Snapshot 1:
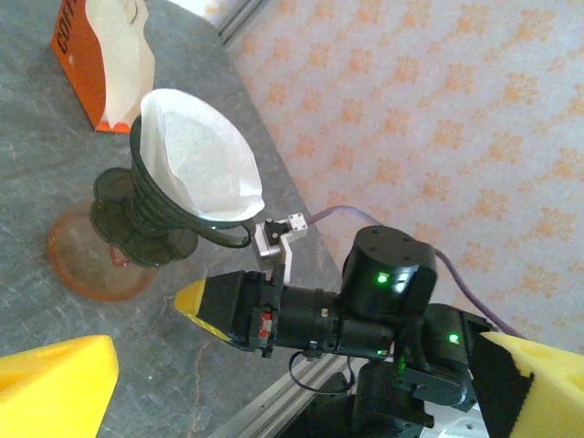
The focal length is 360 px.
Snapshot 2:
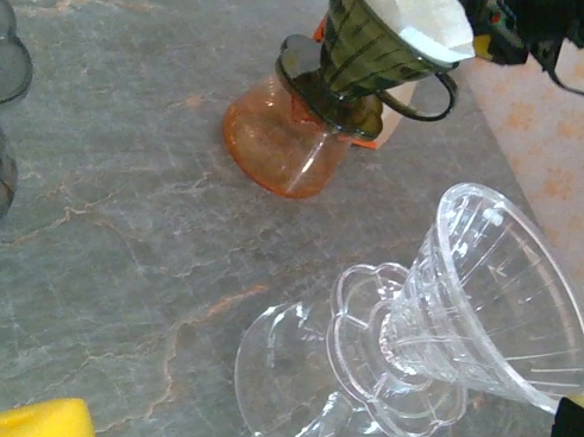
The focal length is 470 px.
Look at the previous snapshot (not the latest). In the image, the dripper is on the left.
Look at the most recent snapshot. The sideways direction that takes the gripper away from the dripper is left.
